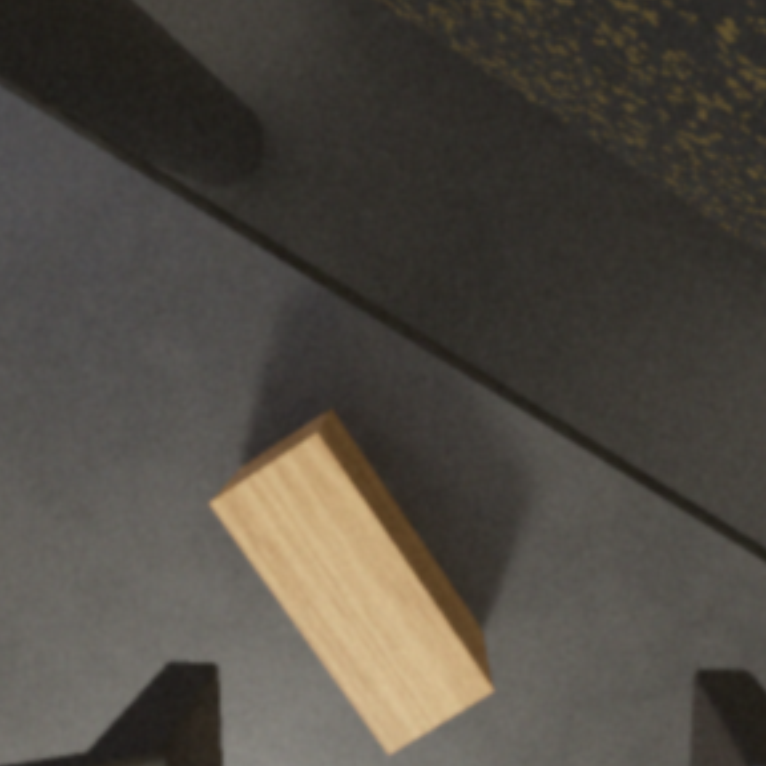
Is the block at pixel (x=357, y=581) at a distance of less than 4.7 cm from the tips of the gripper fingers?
No.

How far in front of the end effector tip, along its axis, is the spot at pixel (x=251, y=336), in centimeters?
About 12.6 cm.

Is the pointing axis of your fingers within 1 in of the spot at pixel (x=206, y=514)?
No.

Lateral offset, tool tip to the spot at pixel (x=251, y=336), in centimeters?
Left: 5.6 cm.

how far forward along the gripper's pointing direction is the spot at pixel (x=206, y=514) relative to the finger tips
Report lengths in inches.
About 4.9 in.

